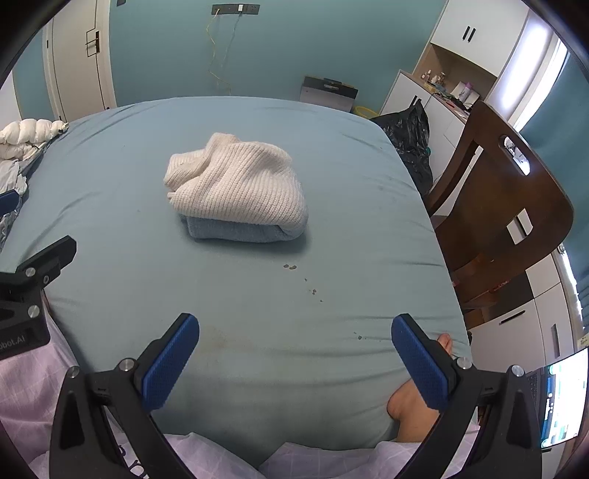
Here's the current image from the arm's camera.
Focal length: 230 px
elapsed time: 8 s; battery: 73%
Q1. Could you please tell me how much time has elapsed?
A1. 8 seconds

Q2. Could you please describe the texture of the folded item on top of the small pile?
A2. A ribbed, knitted texture

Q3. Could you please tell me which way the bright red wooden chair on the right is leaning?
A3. The wooden chair on the right is actually dark brown rather than bright red, and its top tilts to the right in this view.

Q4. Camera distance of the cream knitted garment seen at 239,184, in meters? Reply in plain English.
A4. The distance between the lens and the cream knitted garment seen at 239,184 is 0.38 meters.

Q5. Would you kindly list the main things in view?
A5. In view are a large blue-green covered surface, a small pile of folded fabric, a wooden chair, a black bag, white cabinets, a door, part of a screen, a person's bare limb and the black and blue gripper.

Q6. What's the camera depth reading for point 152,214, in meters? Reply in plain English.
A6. Relative to the camera, point 152,214 sits at a depth of 0.46 meters.

